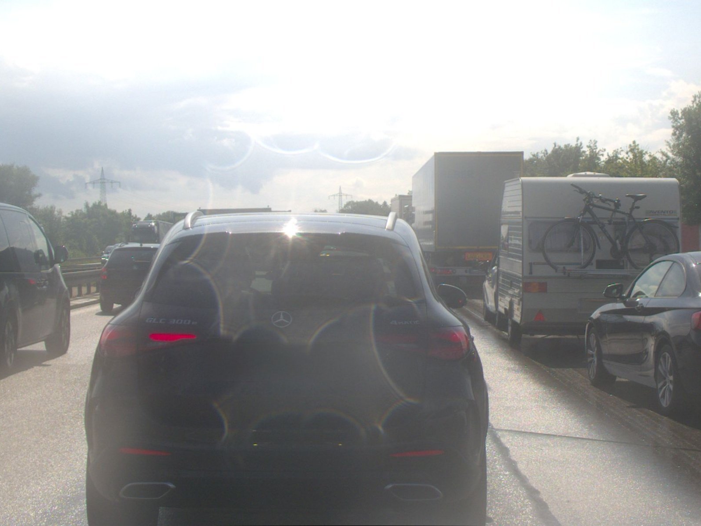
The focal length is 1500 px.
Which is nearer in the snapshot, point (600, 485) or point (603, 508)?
point (603, 508)

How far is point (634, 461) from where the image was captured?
10.6 meters

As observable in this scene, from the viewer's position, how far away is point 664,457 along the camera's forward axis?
1086 centimetres

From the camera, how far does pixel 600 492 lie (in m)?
9.31

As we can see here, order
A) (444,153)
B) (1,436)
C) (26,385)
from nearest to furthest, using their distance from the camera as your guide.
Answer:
1. (1,436)
2. (26,385)
3. (444,153)

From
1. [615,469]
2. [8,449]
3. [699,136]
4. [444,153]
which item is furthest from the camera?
[699,136]

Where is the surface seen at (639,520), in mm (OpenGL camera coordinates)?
(1600, -1412, -8319)

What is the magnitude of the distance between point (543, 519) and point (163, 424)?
114 inches

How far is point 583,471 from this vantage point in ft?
33.4

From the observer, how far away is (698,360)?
1240cm

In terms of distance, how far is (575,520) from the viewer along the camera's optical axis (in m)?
8.32

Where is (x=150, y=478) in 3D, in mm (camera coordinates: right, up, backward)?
(-831, -888, -6212)

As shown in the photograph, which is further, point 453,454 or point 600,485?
point 600,485

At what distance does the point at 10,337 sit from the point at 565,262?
295 inches

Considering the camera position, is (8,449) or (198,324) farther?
(8,449)

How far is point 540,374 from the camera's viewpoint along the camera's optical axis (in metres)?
17.2

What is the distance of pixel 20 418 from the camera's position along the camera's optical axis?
1289cm

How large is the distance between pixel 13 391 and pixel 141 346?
9.50 metres

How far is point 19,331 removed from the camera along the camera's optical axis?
54.3 ft

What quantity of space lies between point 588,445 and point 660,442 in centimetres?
87

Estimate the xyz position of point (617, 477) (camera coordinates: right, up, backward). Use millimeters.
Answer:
(1739, -1384, -9780)

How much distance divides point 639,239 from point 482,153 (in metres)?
19.7

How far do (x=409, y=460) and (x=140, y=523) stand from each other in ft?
3.80
